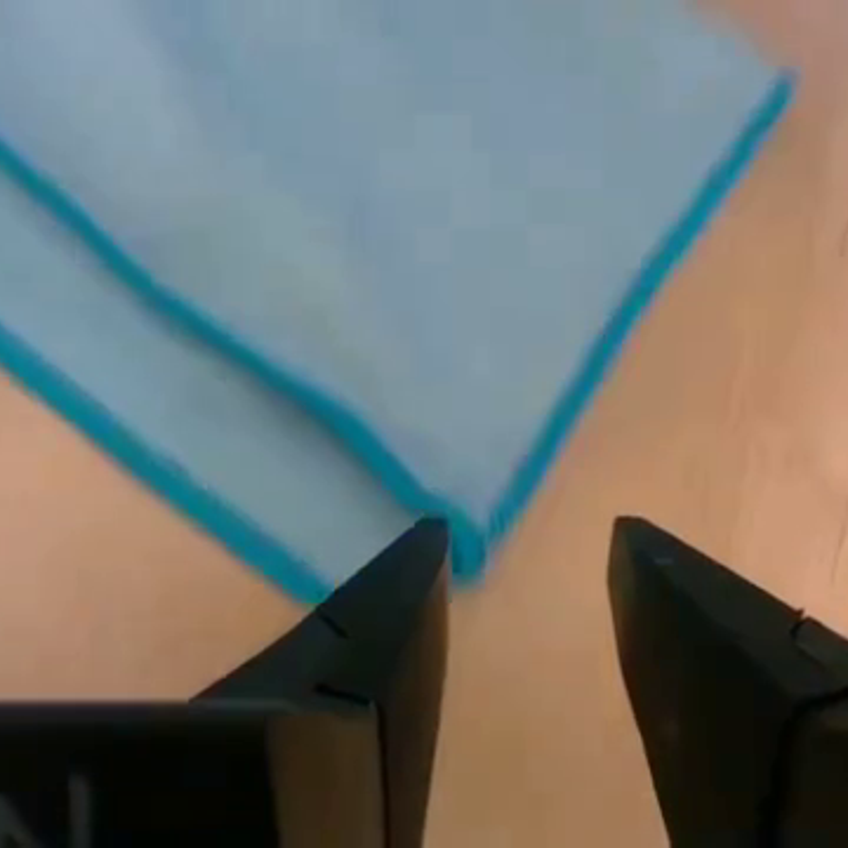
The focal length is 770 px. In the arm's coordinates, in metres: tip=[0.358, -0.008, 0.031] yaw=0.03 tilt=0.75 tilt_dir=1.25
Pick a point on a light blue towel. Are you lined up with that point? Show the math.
Light blue towel: pixel (302, 224)
Spot straight below the gripper: (451, 598)
Gap right in the image ≈ -0.033 m
Gap up in the image ≈ 0.074 m
Image right, in the arm's axes = (cos(yaw), sin(yaw)) = (cos(0.03), sin(0.03)) = (1.000, 0.030)
Image up, in the arm's axes = (-sin(yaw), cos(yaw)) = (-0.030, 1.000)
Move = gap right × image right + gap up × image up = -0.033 × (1.000, 0.030) + 0.074 × (-0.030, 1.000) = (-0.035, 0.073) m
New position = tip + move = (0.358, -0.008) + (-0.035, 0.073) = (0.323, 0.065) m
Length of the move = √((-0.035)² + 0.073²) = 0.081 m
Lined up (within 0.02 m)? 0.081 ≥ 0.02, so no
